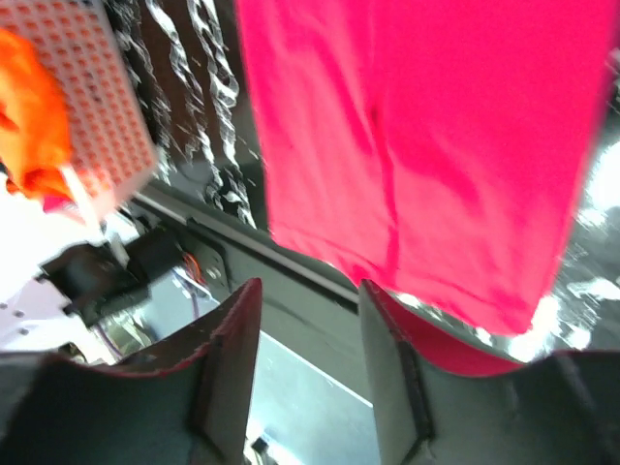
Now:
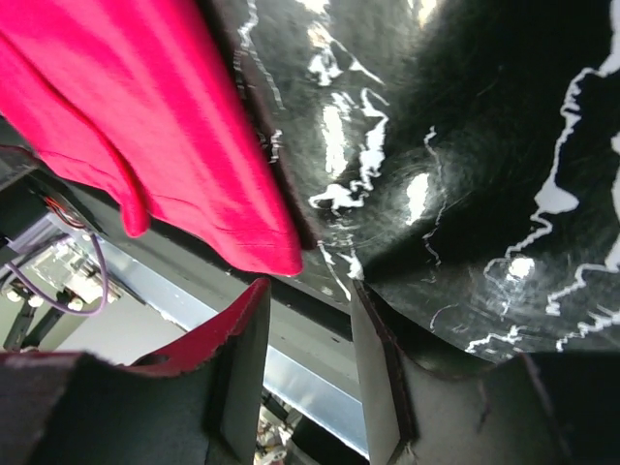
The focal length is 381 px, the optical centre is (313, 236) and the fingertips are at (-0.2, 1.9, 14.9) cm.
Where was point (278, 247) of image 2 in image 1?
[526, 317]
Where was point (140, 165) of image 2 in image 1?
[410, 250]
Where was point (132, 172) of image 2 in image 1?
[396, 255]
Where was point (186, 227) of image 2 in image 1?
[417, 296]
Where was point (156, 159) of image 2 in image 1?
[433, 248]
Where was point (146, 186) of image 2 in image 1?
[399, 265]
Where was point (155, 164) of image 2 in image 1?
[428, 251]
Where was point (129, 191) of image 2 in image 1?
[370, 266]
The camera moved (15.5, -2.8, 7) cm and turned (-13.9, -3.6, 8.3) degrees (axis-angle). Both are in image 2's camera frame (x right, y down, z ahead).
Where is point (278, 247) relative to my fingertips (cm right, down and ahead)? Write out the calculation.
In image 1: (526, 317)
Lens distortion: small
Corrected for the turn = (526, 317) rotated by (13.9, 3.6, -8.3) degrees = (559, 191)
Parallax in x = 559 − 278 = 281 px
Pixels from centre = 559 − 313 = 246 px
Depth = (focal length × move right − pixels from centre × move ahead) / parallax = (381 × 15.5 − 246 × 7) / 281 = (5905.5 − 1722) / 281 = 4183.5 / 281 = 14.9 cm
Right of the camera = (x − centre x) × depth / focal length = (278 − 313) × 14.9 / 381 = -1.4 cm
Down from the camera = (y − centre y) × depth / focal length = (247 − 236) × 14.9 / 381 = 0.4 cm
From the fingertips = (right, down, depth) − fingertips = (-1.4, 0.4, 14.9) − (-0.2, 1.9, 14.9) = (-1.2, -1.5, 0.0) cm
Between the fingers? maybe
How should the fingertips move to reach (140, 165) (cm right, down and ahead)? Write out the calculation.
In image 1: (410, 250)
Lens distortion: small
Corrected for the turn = (410, 250) rotated by (13.9, 3.6, -8.3) degrees = (433, 139)
Parallax in x = 433 − 140 = 293 px
Pixels from centre = 433 − 313 = 120 px
Depth = (focal length × move right − pixels from centre × move ahead) / parallax = (381 × 15.5 − 120 × 7) / 293 = (5905.5 − 840) / 293 = 5065.5 / 293 = 17.3 cm
Right of the camera = (x − centre x) × depth / focal length = (140 − 313) × 17.3 / 381 = -7.9 cm
Down from the camera = (y − centre y) × depth / focal length = (165 − 236) × 17.3 / 381 = -3.2 cm
From the fingertips = (right, down, depth) − fingertips = (-7.9, -3.2, 17.3) − (-0.2, 1.9, 14.9) = (-7.7, -5.1, 2.4) cm
Between the fingers? no
